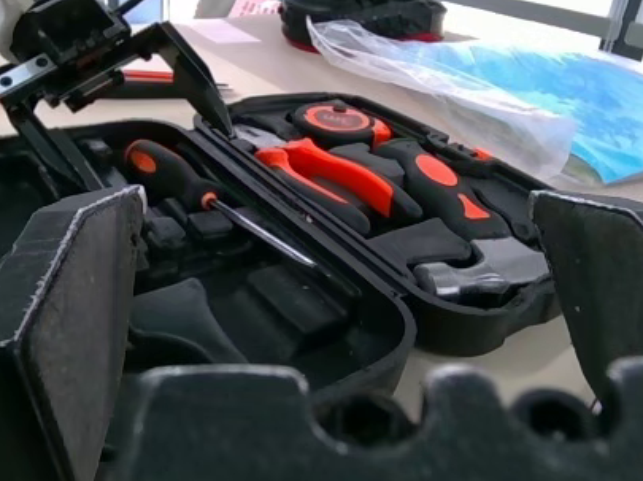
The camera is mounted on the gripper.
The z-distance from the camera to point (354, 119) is 42.5 cm.
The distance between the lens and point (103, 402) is 7.8 cm.
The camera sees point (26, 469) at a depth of 6.3 cm.
